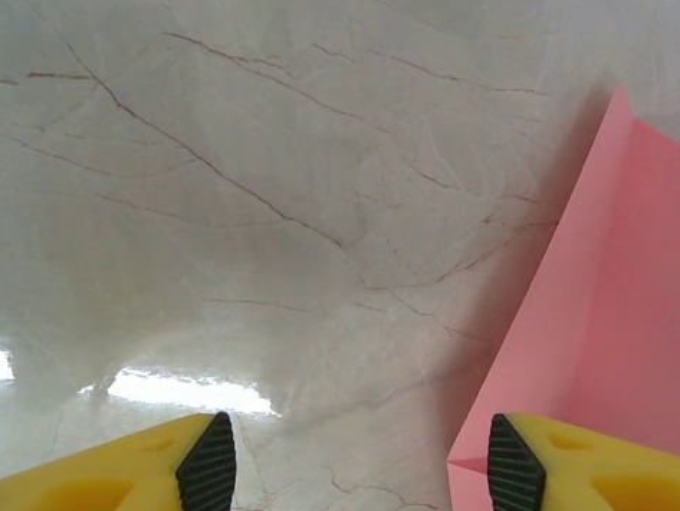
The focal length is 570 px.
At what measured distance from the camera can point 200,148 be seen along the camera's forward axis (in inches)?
4.30

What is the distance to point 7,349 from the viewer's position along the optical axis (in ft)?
0.351

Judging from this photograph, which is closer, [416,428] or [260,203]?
[260,203]

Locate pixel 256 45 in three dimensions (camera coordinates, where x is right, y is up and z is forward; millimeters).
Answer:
(-16, 41, 107)

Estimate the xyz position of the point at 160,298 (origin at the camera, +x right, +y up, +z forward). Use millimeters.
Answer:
(-36, -9, 115)

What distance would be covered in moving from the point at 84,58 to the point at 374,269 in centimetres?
7.3

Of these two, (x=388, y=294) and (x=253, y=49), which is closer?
(x=253, y=49)

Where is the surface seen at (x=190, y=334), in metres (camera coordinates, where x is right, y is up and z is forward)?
(-0.031, -0.016, 0.119)

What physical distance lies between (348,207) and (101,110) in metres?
0.053

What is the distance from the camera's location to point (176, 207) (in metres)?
0.111

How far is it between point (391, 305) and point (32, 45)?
9.0cm

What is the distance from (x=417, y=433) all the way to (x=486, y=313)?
3.6cm

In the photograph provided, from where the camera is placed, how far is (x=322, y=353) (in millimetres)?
132

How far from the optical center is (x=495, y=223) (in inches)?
5.49

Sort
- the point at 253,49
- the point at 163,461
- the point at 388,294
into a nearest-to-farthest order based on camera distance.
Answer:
1. the point at 163,461
2. the point at 253,49
3. the point at 388,294

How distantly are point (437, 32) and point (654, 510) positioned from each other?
96 mm

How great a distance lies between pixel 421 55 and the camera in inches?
4.73

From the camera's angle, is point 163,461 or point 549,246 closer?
point 163,461

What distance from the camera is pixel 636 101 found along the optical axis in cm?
14.5

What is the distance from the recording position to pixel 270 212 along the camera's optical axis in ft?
0.387

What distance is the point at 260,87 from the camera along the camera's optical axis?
0.110m

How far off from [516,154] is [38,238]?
106 millimetres

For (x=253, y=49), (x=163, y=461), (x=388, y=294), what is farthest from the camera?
(x=388, y=294)
